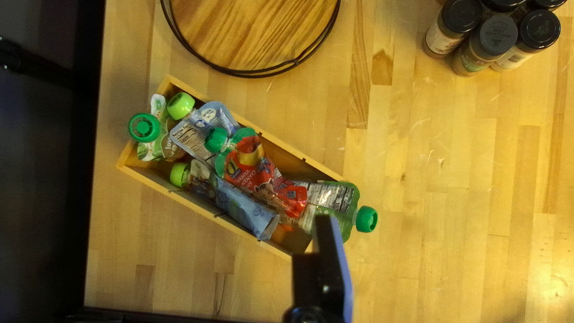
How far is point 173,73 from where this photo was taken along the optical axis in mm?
670

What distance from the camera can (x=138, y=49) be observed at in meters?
0.676

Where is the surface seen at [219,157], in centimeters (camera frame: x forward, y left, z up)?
(56.2, 8.2, 0.5)

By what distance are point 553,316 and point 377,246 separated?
0.249 m

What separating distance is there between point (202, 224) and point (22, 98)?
1.211ft

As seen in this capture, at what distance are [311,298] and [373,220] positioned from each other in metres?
0.457

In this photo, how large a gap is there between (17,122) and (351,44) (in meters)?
0.529

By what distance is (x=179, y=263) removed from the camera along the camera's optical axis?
65.6cm

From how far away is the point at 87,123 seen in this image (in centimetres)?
93.1

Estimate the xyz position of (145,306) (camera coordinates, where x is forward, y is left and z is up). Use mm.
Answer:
(657, 204, -209)

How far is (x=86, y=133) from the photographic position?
36.47 inches

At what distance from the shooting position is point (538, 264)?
61.9 centimetres

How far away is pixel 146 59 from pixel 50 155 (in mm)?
291

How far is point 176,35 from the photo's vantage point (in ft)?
2.126

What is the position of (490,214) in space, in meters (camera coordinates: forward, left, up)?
(0.627, -0.272, -0.071)

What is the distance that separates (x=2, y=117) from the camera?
70.3 centimetres

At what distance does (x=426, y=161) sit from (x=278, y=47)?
252mm

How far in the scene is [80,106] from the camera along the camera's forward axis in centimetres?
90.5
